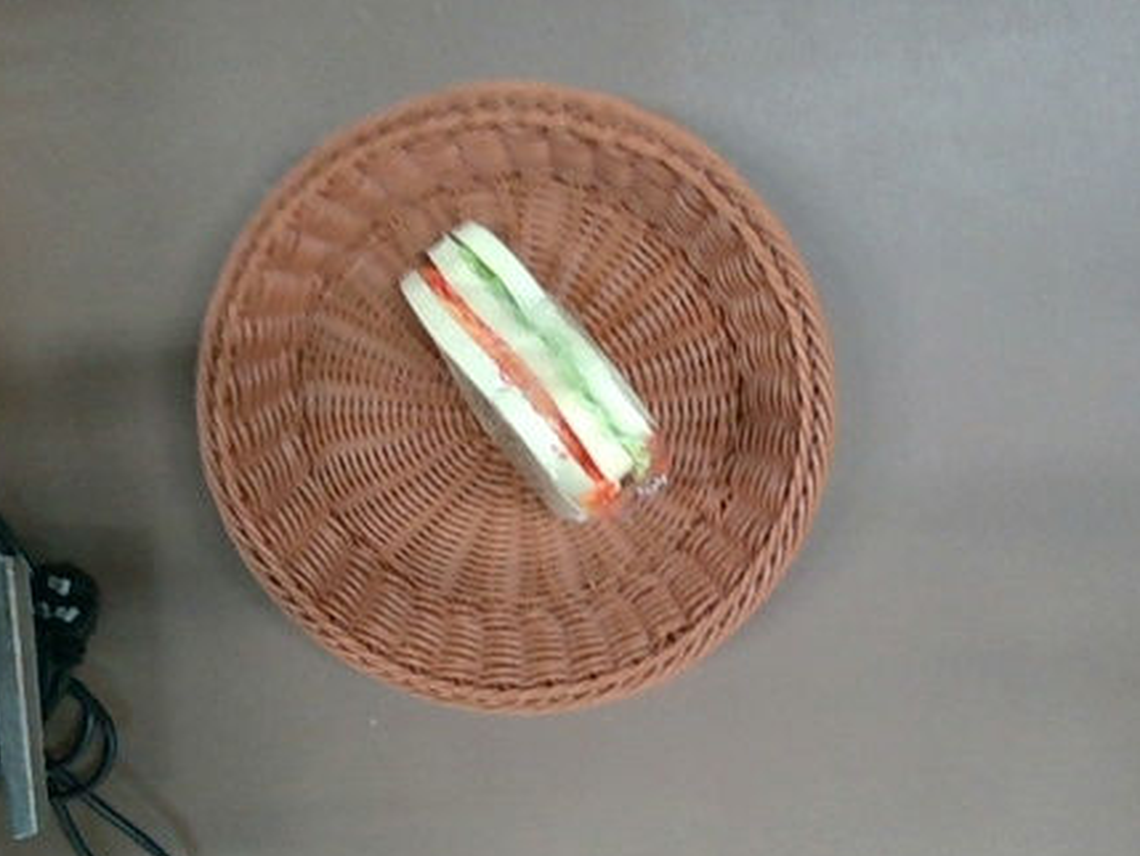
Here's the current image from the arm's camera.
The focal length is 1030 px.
Width of the round reddish-brown basket please. Report lengths in cm. Leave out the unit. 29.0
How far are the round reddish-brown basket at (325, 554) and the sandwich at (532, 376) from each other? Report lengths in cm. Leave out the unit. 16.3
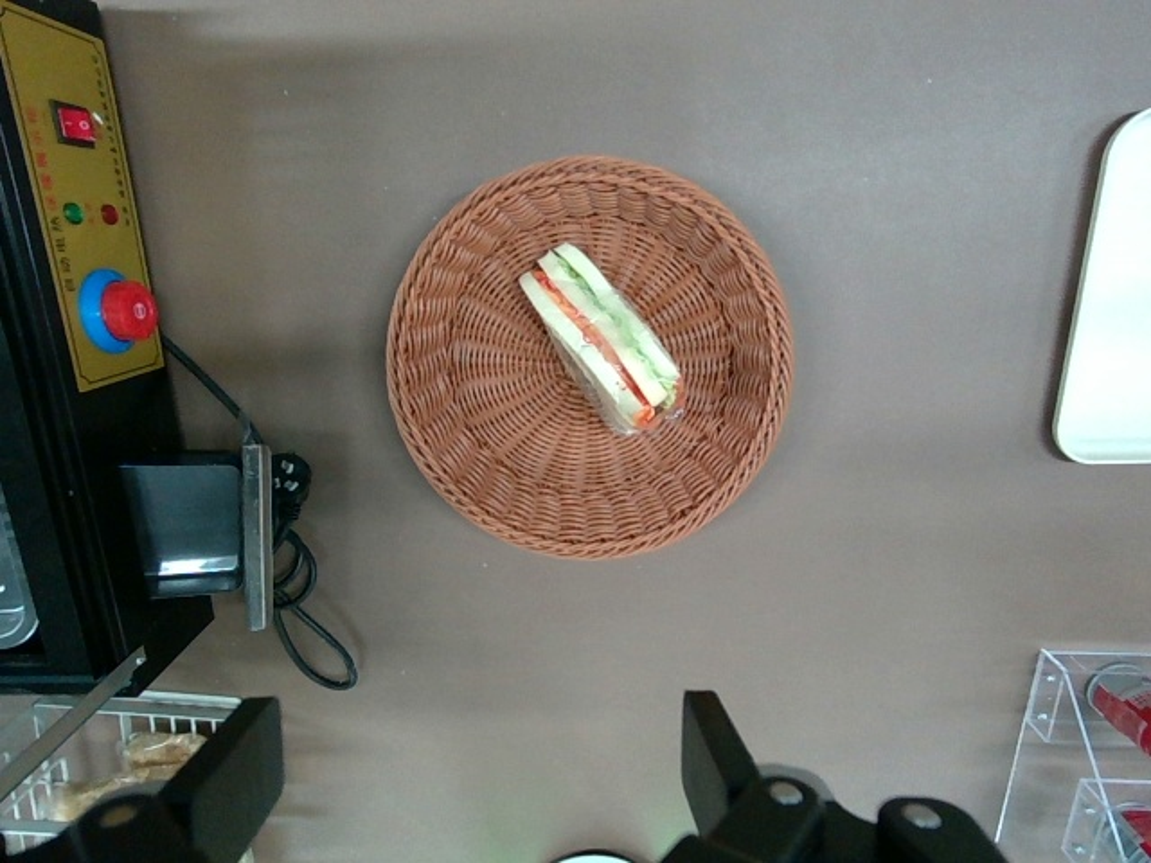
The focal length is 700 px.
Width of the reddish-brown woven basket please. Report lengths in cm. Leave out the unit. 29.0
How far are the reddish-brown woven basket at (472, 403) and the cream tray at (1112, 288) from each other? Report lengths in cm. Leave out the unit. 49.6
